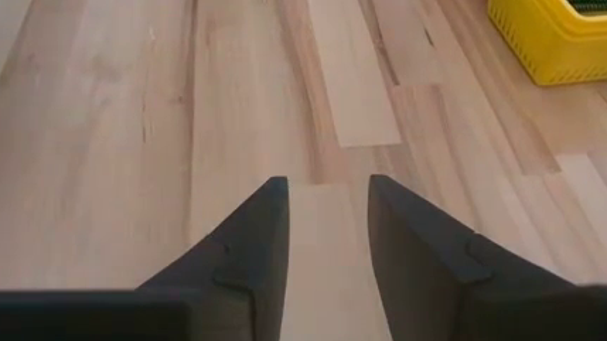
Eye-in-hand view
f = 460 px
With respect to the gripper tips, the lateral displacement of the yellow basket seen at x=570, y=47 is 0.17 metres right.
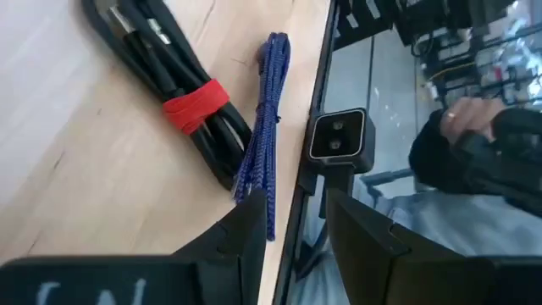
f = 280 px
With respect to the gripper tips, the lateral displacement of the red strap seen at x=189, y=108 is 0.05 metres left.
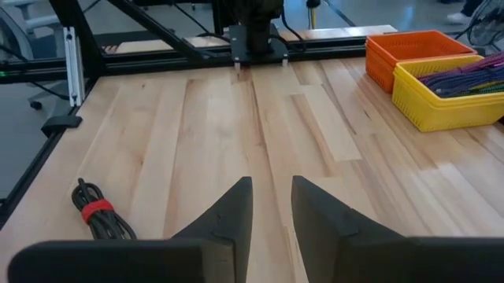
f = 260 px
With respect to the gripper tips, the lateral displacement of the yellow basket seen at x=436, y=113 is 0.26 metres right.
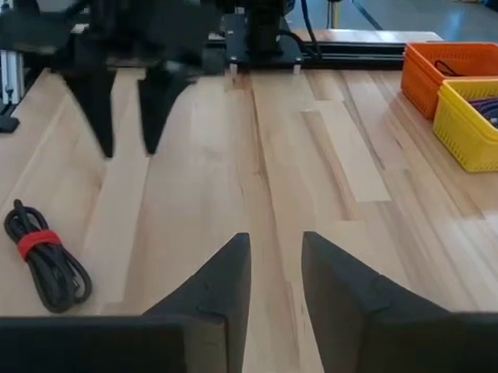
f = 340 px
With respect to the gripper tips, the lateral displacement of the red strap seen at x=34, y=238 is 0.19 metres left.
